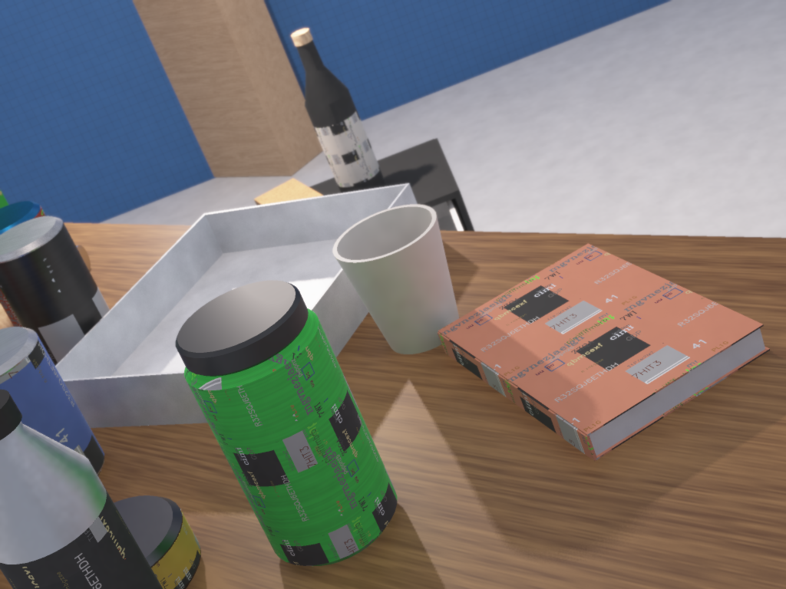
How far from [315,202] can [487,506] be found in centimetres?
42.7

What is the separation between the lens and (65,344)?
1010mm

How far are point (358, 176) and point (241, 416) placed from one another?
1.49 meters

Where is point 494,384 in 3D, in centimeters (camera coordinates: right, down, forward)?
(6.3, 5.6, 80.4)

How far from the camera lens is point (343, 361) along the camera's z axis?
90.8 cm

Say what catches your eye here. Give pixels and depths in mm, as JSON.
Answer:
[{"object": "book", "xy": [601, 347], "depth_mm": 772}, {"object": "can", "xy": [49, 284], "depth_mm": 989}]

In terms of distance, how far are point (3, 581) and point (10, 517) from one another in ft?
0.74

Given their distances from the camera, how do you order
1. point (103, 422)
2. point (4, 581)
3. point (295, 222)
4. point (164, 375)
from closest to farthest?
point (4, 581), point (164, 375), point (103, 422), point (295, 222)

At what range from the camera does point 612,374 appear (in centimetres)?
74.4

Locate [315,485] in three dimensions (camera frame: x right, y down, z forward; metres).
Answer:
(-0.041, 0.101, 0.685)

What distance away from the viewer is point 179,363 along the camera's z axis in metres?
0.99

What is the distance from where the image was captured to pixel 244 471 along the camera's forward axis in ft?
2.26

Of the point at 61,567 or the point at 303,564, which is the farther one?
the point at 303,564

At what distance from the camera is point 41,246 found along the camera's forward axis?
97.9cm

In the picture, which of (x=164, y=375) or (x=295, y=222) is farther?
(x=295, y=222)

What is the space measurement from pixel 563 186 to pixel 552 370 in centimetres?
226.9

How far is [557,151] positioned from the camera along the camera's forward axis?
318.4cm

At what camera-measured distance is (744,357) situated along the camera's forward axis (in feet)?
2.42
